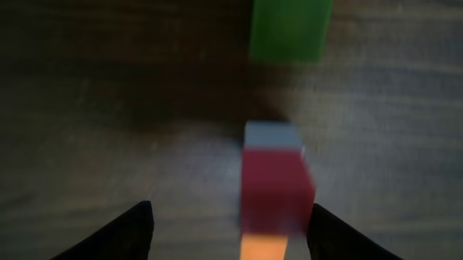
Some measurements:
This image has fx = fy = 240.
Holding the pale blue cube located at [273, 135] in place, does the gripper have to shift left to align with it horizontally? Answer in JSON. Answer: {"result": false}
Pick the one closer to the gripper's fingertips: the green cube located at [290, 29] or the red cube located at [275, 191]? Answer in JSON. Answer: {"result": "red cube"}
Toward the pale blue cube located at [273, 135] in the image: is the red cube located at [275, 191] moved up or down? Answer in JSON. Answer: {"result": "up"}
Quick check: if the gripper pushes 7 cm straight ahead, do the fingertips stop short of the pale blue cube located at [273, 135]? Answer in JSON. Answer: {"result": false}
